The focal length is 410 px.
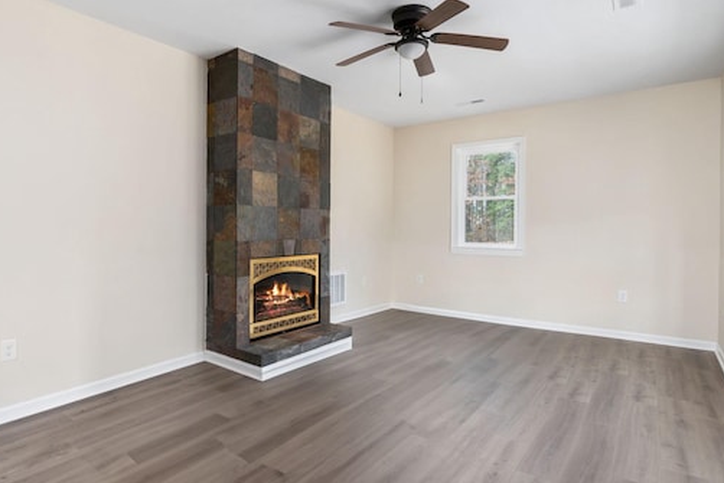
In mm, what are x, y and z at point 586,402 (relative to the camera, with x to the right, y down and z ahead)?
(1491, 1085, 2909)

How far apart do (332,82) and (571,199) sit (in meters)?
2.95

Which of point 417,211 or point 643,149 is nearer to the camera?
point 643,149

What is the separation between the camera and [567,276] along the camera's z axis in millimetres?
4820

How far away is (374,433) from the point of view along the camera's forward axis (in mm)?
2369

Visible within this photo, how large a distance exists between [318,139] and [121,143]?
1.79 meters

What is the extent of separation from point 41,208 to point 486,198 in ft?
15.3

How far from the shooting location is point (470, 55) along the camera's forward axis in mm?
3432

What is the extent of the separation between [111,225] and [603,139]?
4.81 metres

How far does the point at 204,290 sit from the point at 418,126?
375cm

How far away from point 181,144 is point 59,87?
3.01 ft

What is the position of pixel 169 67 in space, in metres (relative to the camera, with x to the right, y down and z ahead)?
(-1.56, -1.41, 3.15)

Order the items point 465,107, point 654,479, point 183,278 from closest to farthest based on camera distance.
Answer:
point 654,479 < point 183,278 < point 465,107

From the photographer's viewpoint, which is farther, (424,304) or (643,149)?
(424,304)

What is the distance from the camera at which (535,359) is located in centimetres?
381

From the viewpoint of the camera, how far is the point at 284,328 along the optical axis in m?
3.72

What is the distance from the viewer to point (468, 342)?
4315 mm

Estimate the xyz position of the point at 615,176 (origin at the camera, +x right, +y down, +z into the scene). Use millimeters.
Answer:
(2640, -686, 4559)

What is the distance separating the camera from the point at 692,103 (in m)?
4.21

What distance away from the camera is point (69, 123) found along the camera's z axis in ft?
8.36

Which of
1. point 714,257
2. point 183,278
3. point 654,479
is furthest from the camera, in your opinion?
point 714,257

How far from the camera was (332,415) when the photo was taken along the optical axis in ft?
8.37
